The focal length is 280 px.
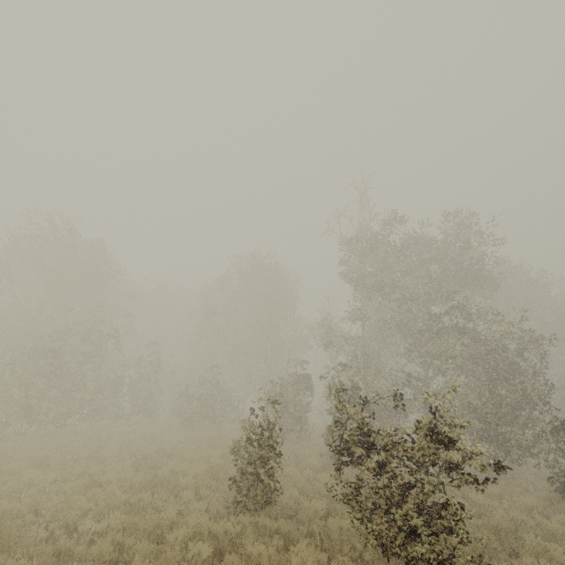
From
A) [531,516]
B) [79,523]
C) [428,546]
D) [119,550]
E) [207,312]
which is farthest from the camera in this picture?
[207,312]

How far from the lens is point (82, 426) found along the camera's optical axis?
18.2 metres

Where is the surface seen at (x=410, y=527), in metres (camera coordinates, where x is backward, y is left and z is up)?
(-5.11, -2.31, -4.43)

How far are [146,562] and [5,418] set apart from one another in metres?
13.5

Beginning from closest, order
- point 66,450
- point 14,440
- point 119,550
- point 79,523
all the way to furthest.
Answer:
point 119,550 < point 79,523 < point 66,450 < point 14,440

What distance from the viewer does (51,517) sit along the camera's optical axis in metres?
7.34

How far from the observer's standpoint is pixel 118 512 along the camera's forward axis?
7.12 meters

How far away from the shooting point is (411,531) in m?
5.22

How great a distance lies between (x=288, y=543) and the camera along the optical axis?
6988 mm

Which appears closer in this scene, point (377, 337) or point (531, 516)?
point (531, 516)

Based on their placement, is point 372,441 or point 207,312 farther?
point 207,312

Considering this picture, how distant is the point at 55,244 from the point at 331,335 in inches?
872

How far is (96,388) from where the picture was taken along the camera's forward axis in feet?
55.9

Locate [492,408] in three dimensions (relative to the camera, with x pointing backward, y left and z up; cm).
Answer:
(-1285, -954, -572)

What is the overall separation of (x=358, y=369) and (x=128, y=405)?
28010mm

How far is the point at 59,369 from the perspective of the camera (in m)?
15.4

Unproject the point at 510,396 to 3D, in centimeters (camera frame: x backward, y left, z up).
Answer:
(-1203, -972, -487)

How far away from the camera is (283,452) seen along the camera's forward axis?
14.2 meters

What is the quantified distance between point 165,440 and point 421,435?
614 inches

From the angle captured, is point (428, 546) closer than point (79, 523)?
Yes

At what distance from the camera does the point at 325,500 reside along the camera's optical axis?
8.89 meters

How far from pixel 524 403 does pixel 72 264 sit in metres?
28.6

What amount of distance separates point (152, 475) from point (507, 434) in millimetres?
13452
